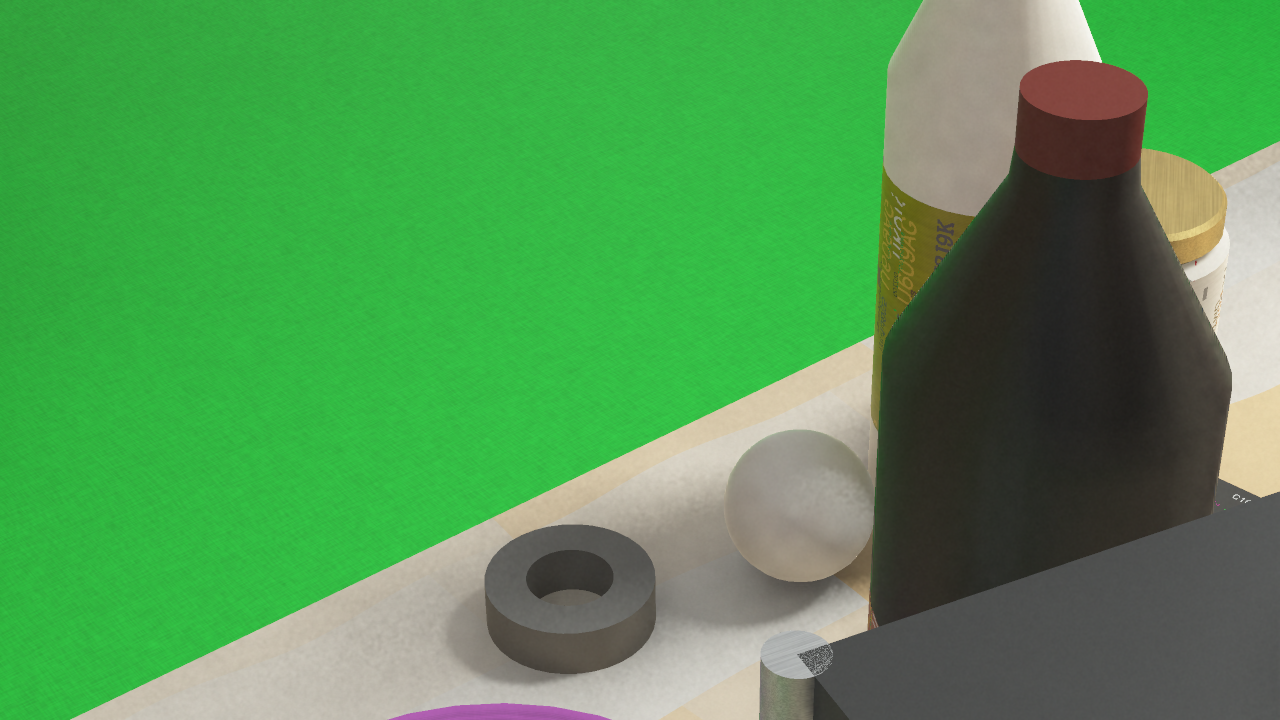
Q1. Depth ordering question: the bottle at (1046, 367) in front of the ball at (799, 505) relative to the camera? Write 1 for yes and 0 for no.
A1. 1

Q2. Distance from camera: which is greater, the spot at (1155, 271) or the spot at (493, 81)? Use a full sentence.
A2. For the spot at (1155, 271) versus the spot at (493, 81), the deeper object is the spot at (493, 81).

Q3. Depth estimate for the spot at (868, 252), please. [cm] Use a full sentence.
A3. The distance from the camera to the spot at (868, 252) is 268.8 cm.

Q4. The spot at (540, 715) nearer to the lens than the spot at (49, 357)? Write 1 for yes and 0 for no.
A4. 1

